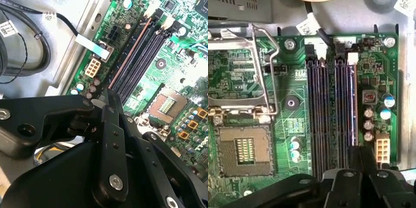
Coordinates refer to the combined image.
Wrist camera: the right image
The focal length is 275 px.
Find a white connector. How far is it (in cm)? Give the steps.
Pixel: (382, 150)
Edges: (382, 132), (382, 163)
Span in pixels = 163 - 132 = 31 px
Physical span: about 2.2 cm
Distance from the camera = focal length * physical span / span in pixels = 275 * 2.2 / 31 = 19.5 cm
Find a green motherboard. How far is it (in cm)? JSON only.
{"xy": [292, 118], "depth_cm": 20.7}
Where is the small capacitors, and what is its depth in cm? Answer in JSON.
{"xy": [368, 124], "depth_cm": 19.7}
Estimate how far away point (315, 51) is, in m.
0.181
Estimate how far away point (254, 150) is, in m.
0.208
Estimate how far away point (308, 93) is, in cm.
19.8
